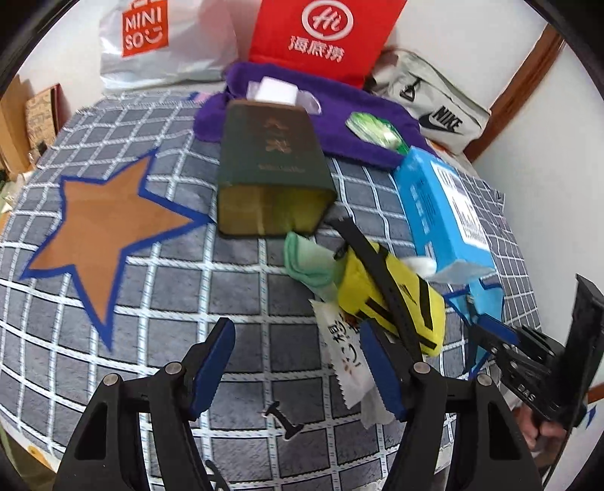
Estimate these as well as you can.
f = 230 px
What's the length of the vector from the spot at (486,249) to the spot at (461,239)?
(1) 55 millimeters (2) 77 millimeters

1

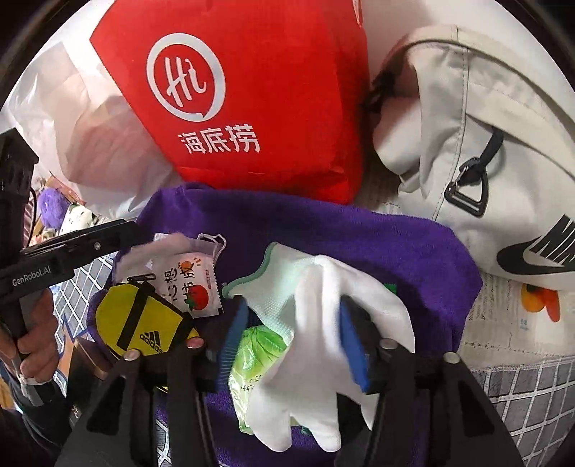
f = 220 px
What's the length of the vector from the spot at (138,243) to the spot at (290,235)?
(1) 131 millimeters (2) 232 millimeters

1

